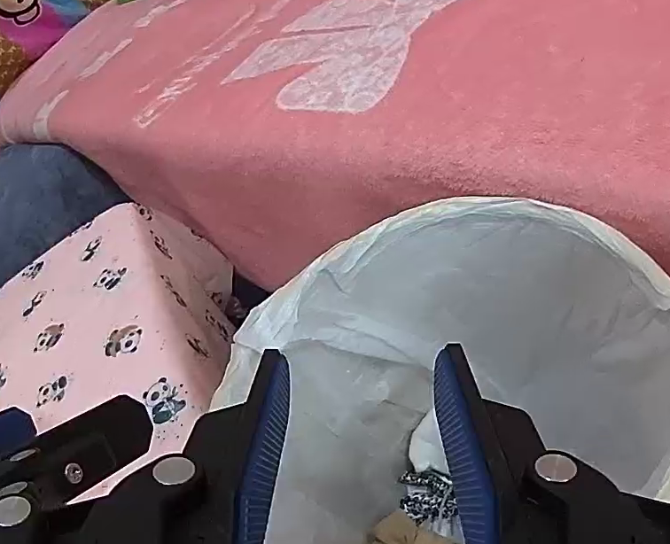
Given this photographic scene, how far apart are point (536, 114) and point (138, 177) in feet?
1.60

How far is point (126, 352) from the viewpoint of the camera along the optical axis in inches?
14.59

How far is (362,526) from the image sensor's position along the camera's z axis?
36.8 cm

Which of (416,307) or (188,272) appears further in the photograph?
(188,272)

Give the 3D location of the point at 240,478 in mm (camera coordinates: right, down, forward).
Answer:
(-15, 34, 84)

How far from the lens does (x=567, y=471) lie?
0.252 ft

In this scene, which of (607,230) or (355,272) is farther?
(355,272)

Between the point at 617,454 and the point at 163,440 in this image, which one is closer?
the point at 163,440

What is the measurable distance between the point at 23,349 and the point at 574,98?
1.560ft

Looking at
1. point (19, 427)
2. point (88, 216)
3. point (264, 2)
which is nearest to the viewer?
point (19, 427)

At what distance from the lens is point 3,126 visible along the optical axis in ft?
3.08

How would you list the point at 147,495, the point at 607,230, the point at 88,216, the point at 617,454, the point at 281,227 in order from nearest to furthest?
the point at 147,495, the point at 607,230, the point at 617,454, the point at 281,227, the point at 88,216

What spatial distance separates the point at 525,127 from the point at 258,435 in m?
0.27

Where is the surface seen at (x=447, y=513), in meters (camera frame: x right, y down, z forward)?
(0.080, 0.176, 0.366)

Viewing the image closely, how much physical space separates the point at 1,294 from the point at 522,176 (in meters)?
0.53

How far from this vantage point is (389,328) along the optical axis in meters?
0.36

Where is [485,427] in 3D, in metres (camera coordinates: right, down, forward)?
(0.027, 0.028, 0.094)

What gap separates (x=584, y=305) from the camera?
305 mm

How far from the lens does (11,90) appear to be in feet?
3.19

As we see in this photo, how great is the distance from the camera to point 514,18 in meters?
0.39

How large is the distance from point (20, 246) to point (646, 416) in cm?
80.7

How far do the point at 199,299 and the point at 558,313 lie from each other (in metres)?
0.33

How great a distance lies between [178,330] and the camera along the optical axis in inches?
15.29
